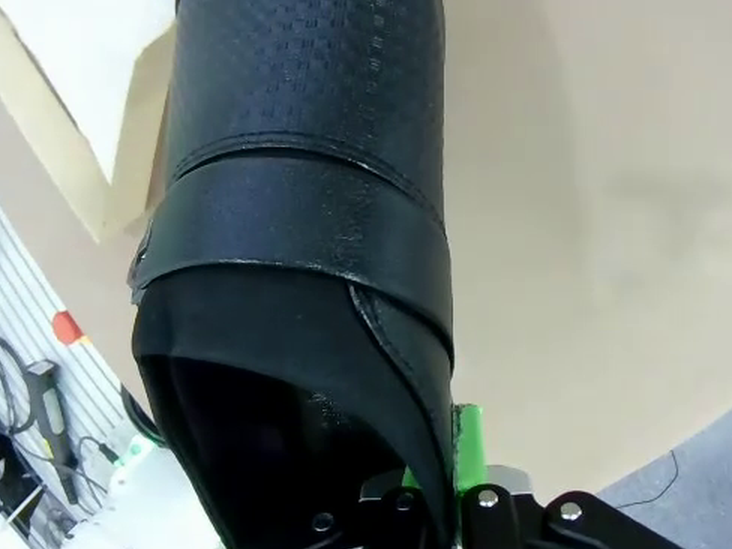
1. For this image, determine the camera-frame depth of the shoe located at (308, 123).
3.9 inches.
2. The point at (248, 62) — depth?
4.0 inches.
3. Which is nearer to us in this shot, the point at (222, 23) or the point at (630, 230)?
The point at (222, 23).
